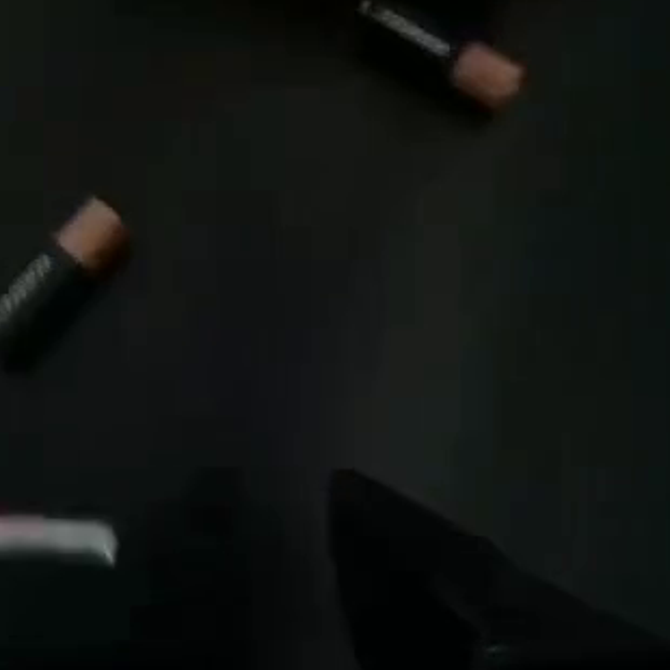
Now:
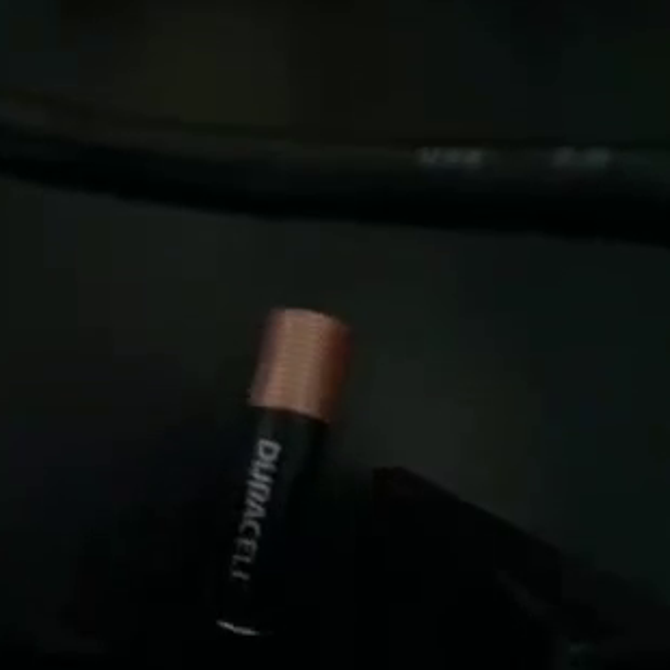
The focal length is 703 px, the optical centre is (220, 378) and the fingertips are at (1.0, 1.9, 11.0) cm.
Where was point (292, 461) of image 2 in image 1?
[55, 279]
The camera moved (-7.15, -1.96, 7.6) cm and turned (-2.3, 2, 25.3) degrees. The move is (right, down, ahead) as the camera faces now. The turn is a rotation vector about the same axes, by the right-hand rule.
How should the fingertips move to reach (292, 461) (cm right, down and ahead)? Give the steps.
Same point in image 1: (55, 279)
Lens distortion: small
With the camera's turn undone = (55, 279) rotated by (2.3, -2, -25.3) degrees = (-4, 337)
Disparity in x = -4 - 292 = -296 px
Pixels from centre = -4 - 220 = -224 px
Depth = (focal length * move right - pixels from centre * move ahead) / disparity = (703 * (-7.15) - (-224) * 7.6) / (-296) = (-5026.45 - (-1702.4)) / (-296) = -3324.05 / (-296) = 11.2 cm
Right of the camera = (x - centre x) * depth / focal length = (292 - 220) * 11.2 / 703 = 1.1 cm
Down from the camera = (y - centre y) * depth / focal length = (461 - 378) * 11.2 / 703 = 1.3 cm
From the fingertips = (right, down, depth) - fingertips = (1.1, 1.3, 11.2) - (1.0, 1.9, 11.0) = (0.1, -0.6, 0.2) cm
Between the fingers? yes
